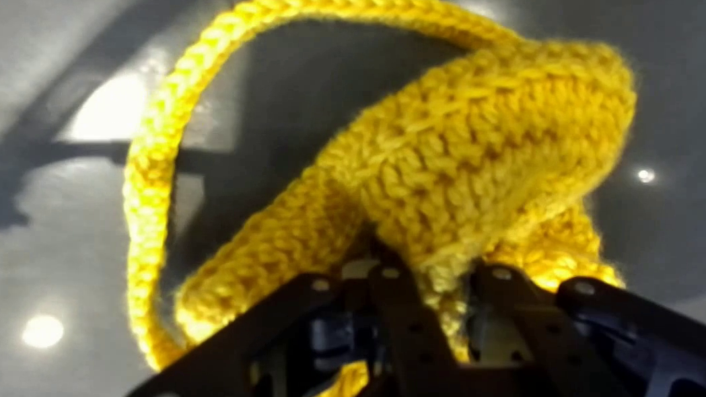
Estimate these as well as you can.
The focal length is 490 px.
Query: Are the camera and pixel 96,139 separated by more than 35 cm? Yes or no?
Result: no
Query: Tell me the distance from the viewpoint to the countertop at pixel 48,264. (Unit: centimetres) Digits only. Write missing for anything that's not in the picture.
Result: 15.3
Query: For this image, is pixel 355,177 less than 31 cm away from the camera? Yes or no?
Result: yes
